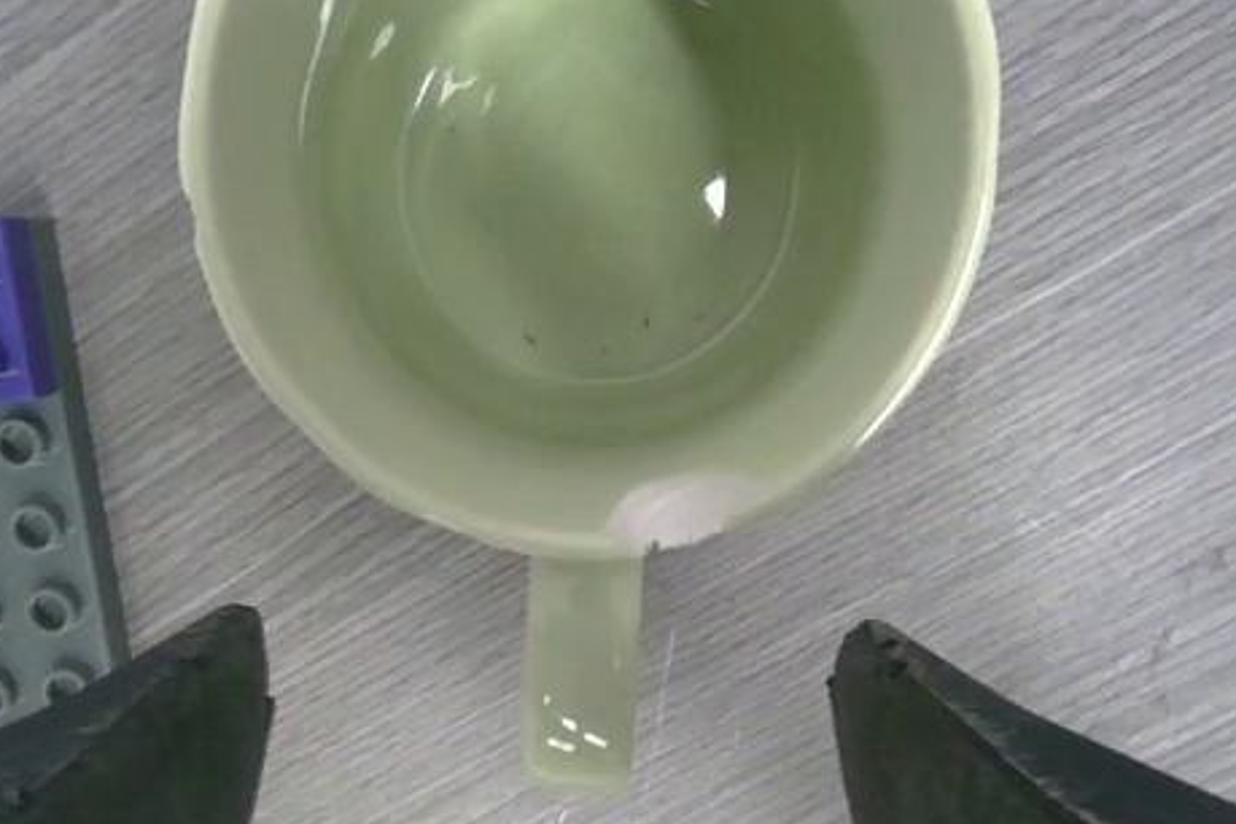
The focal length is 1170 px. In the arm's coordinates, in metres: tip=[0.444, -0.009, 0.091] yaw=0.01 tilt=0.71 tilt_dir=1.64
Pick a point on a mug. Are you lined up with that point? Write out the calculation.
Mug: at (588, 106)
Spot straight below the gripper: (546, 645)
Error right in the image ≈ 0.004 m
Error up in the image ≈ 0.077 m
Image right, in the arm's axes = (cos(yaw), sin(yaw)) = (cos(0.01), sin(0.01)) = (1.000, 0.010)
Image up, in the arm's axes = (-sin(yaw), cos(yaw)) = (-0.010, 1.000)
Move = error right · image right + error up · image up = 0.004 · (1.000, 0.010) + 0.077 · (-0.010, 1.000) = (0.003, 0.077) m
New position = tip + move = (0.444, -0.009) + (0.003, 0.077) = (0.447, 0.068) m
Distance to move = √(0.003² + 0.077²) = 0.077 m
Lined up (within 0.02 m)? 0.077 ≥ 0.02, so no
